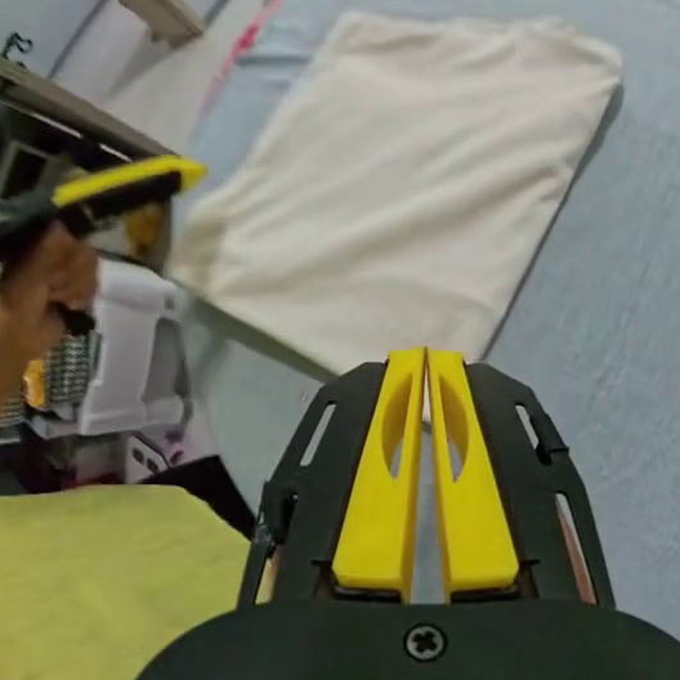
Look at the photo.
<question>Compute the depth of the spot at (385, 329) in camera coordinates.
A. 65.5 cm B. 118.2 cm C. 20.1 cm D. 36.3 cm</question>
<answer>D.</answer>
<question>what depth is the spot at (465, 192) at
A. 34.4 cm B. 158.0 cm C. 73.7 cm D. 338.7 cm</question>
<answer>A.</answer>
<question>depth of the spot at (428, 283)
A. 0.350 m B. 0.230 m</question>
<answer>A.</answer>
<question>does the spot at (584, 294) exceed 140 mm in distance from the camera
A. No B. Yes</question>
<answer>B.</answer>
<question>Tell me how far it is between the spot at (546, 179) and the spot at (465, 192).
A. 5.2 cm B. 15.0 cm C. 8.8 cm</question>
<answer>C.</answer>
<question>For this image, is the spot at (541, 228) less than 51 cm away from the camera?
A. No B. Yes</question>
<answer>B.</answer>
